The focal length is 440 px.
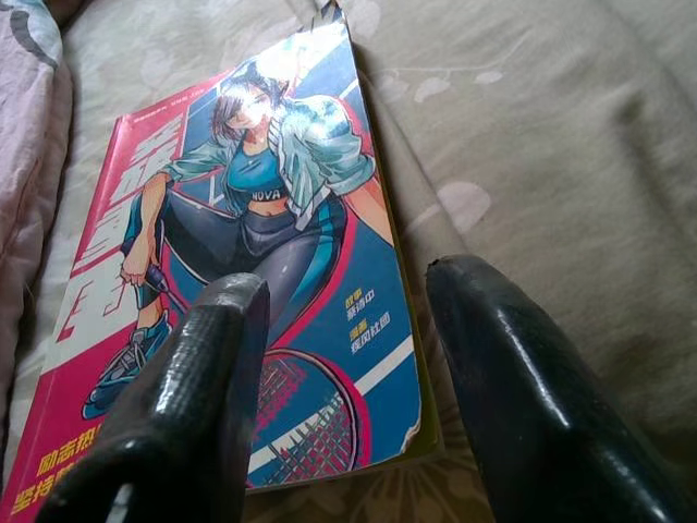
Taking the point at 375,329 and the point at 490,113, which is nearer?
the point at 375,329

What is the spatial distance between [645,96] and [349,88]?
0.10 metres

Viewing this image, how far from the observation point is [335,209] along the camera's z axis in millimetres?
151

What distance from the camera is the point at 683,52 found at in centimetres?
14.0

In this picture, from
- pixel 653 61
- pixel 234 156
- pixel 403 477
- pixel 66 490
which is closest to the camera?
pixel 66 490

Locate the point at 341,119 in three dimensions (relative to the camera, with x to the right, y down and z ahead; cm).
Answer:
(-0.2, -5.4, 16.9)

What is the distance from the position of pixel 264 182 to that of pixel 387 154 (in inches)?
1.93

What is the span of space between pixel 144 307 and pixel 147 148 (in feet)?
0.32

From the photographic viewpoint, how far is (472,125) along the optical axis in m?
0.15

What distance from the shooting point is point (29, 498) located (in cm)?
14.2

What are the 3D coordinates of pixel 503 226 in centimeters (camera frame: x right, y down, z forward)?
(4.8, -1.0, 13.3)

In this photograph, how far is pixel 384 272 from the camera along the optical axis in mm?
132

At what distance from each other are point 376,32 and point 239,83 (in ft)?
0.23

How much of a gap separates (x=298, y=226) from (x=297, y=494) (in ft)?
0.27

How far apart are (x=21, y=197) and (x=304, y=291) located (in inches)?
7.35

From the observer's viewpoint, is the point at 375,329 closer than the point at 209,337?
No

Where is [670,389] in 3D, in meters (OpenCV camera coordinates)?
(0.080, 0.032, 0.106)

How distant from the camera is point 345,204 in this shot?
5.92 inches

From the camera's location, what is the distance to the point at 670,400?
0.346ft

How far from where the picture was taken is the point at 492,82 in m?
0.16

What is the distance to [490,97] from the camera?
0.16 metres

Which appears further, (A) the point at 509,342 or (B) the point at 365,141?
(B) the point at 365,141

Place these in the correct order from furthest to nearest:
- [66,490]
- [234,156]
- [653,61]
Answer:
[234,156]
[653,61]
[66,490]
